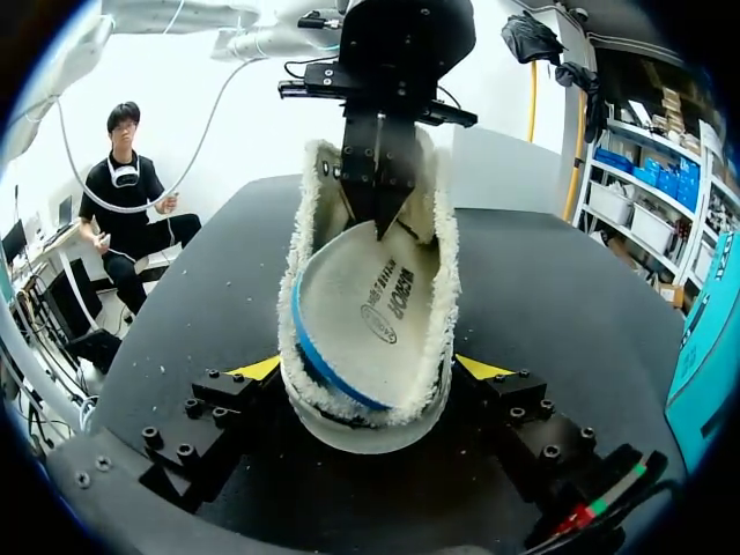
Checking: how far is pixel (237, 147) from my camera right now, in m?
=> 1.182 m, roughly.
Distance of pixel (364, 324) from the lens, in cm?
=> Maybe 9.4 cm.
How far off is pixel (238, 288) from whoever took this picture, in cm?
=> Maybe 17.8 cm.
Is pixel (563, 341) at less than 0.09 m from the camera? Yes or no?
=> No.
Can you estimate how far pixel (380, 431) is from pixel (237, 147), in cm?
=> Around 161.0 cm, point to point.
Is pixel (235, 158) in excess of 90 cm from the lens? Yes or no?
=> Yes.
